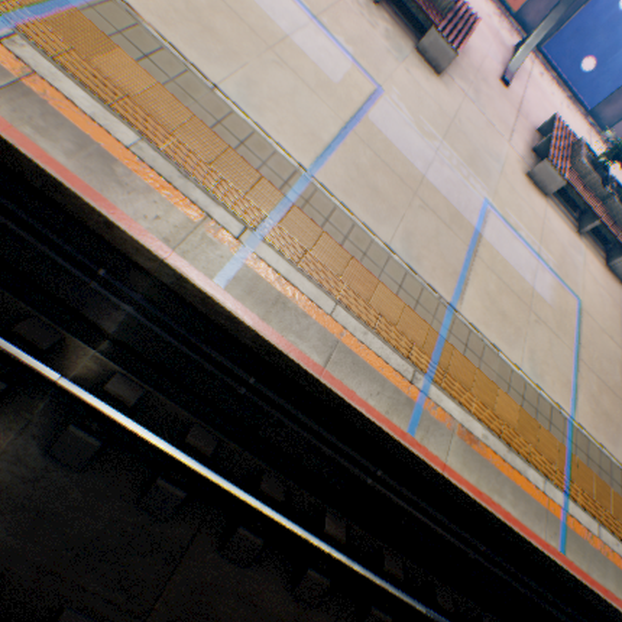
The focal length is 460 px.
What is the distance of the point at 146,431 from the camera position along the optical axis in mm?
4819

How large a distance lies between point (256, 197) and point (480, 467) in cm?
451

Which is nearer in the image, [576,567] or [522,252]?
[576,567]

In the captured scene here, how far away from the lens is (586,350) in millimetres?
8724

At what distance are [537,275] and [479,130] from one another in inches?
140

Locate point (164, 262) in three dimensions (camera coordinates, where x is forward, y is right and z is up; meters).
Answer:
(4.83, -1.42, 0.46)

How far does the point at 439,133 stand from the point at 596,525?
7484 millimetres

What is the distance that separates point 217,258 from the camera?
515 centimetres

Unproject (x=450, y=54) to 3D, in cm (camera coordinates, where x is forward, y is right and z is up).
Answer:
(975, 293, 524)

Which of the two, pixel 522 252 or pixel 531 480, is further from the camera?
pixel 522 252

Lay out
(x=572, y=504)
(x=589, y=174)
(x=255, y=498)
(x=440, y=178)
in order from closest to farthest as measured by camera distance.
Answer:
1. (x=255, y=498)
2. (x=572, y=504)
3. (x=440, y=178)
4. (x=589, y=174)

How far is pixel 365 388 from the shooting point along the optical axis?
5407 millimetres

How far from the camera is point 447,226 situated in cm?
784

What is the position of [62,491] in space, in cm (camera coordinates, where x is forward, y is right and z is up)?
(456, -233, -174)

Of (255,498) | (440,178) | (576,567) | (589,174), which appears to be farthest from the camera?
(589,174)

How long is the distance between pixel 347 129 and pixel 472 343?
3.84m

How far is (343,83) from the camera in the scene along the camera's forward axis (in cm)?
793

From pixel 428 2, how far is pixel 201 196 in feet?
25.2

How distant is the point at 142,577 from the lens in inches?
178

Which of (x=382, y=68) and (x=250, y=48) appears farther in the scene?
(x=382, y=68)

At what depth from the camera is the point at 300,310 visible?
542 centimetres

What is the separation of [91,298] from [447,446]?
4.53 m

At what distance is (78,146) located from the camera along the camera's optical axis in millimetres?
4890
